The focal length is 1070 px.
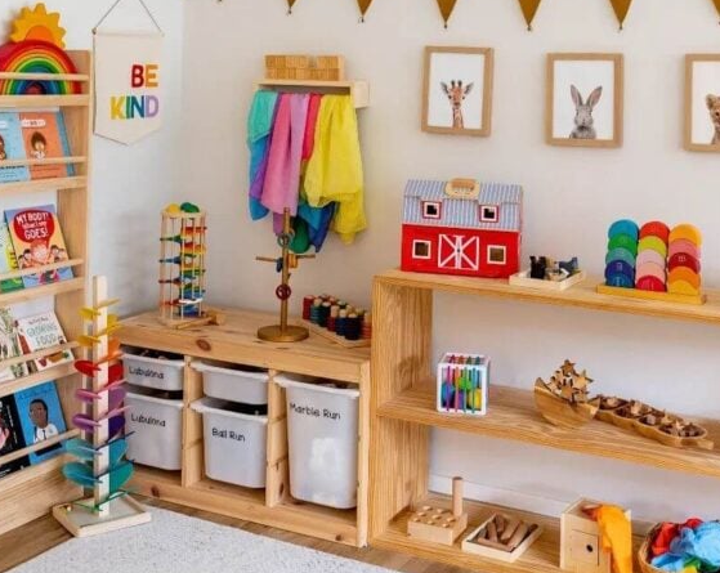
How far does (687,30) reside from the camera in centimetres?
293

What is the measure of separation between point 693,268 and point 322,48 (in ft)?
4.69

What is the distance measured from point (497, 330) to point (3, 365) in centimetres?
146

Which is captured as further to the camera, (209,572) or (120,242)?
(120,242)

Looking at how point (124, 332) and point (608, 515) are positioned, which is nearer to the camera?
point (608, 515)

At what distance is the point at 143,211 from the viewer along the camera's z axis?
3682 mm

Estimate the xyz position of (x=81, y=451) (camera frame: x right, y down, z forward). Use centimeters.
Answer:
(-81, 48, 315)

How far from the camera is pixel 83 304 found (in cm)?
329

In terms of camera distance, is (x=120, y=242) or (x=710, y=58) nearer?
(x=710, y=58)

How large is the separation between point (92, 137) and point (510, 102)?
1.28m

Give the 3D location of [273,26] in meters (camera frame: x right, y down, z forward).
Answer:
(-0.29, -0.87, 3.57)

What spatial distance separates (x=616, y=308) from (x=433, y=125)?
0.90 metres

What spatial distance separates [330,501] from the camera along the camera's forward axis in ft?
10.4

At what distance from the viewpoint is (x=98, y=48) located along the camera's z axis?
3424 mm

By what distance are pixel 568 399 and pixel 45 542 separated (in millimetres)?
1519

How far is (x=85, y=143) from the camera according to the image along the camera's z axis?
3195 mm

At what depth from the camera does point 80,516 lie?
3156mm

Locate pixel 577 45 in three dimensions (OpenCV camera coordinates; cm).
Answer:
(63, -70, 309)

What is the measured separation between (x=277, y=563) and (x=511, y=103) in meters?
1.50

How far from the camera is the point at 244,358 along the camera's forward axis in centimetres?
321

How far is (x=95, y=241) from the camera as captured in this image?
138 inches
